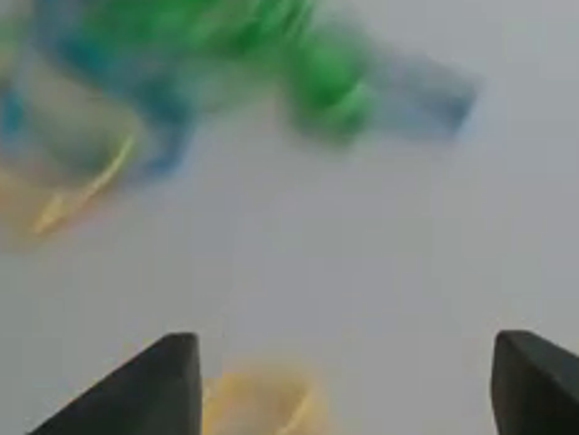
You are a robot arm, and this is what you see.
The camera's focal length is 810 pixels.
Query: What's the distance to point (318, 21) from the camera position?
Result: 13 inches
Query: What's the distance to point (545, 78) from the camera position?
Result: 13 inches
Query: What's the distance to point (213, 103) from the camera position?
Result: 12 inches
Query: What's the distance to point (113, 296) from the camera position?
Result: 10 inches
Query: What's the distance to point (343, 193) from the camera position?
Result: 11 inches
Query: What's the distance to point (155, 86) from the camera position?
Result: 12 inches
